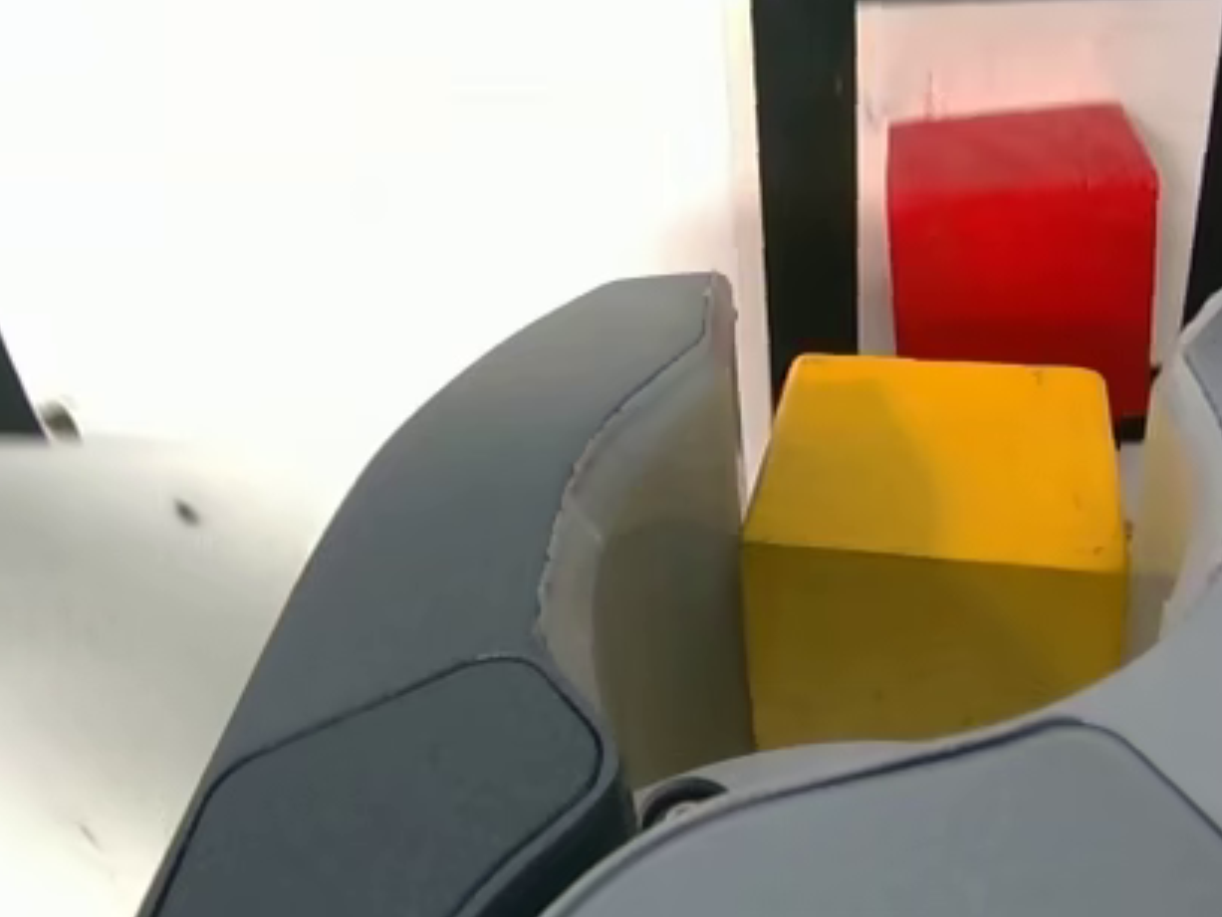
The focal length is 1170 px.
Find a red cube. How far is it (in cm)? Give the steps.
Location: (1020, 213)
Opposite edges: (891, 261), (1154, 261)
Size in the image = 1154 - 891 = 263 px
Physical size ~ 3.9 cm
Distance = focal length * physical size / size in the image = 1170 * 3.9 / 263 = 17.3 cm
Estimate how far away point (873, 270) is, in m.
0.224
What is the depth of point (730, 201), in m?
0.221
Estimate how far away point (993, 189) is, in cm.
17.3
